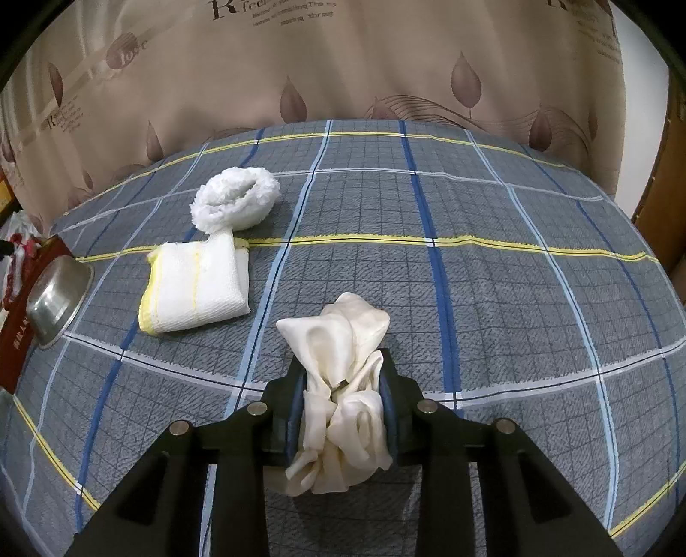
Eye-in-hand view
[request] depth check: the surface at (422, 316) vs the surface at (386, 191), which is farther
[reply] Depth comparison of the surface at (422, 316) and the surface at (386, 191): the farther is the surface at (386, 191).
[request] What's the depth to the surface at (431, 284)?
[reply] The surface at (431, 284) appears at a camera distance of 0.15 metres.
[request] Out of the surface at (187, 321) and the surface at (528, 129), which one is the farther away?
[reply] Of the pair the surface at (187, 321) and the surface at (528, 129), the one farther out is the surface at (528, 129).
